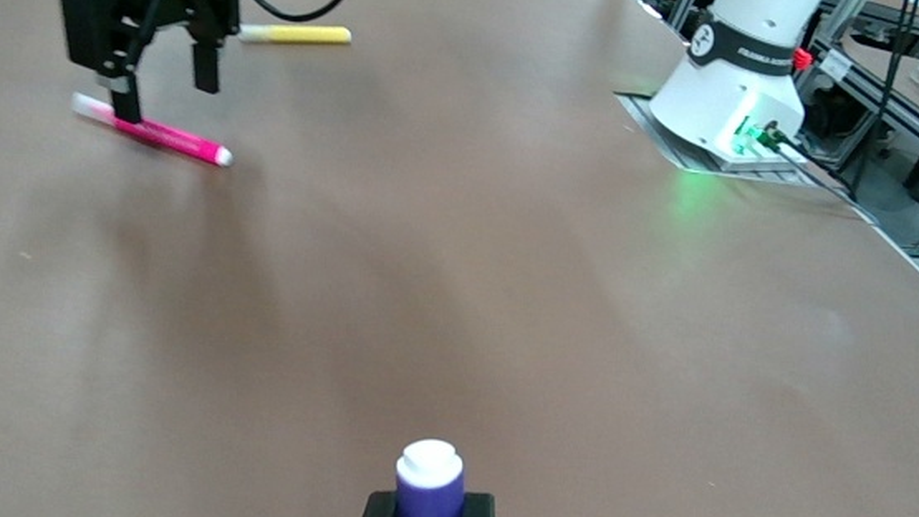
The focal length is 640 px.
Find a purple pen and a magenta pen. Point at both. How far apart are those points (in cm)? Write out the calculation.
Purple pen: pixel (428, 464), depth ≈ 14.6 cm
Magenta pen: pixel (163, 136), depth ≈ 52.4 cm
Difference in the image plane ≈ 29.3 cm
Depth difference = 52.4 - 14.6 = 37.8 cm
Straight-line distance = sqrt(difference in the image plane^2 + depth difference^2) = sqrt(29.3^2 + 37.8^2) = 47.8 cm
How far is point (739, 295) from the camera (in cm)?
61.3
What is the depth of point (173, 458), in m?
0.341
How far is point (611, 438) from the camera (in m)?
0.437
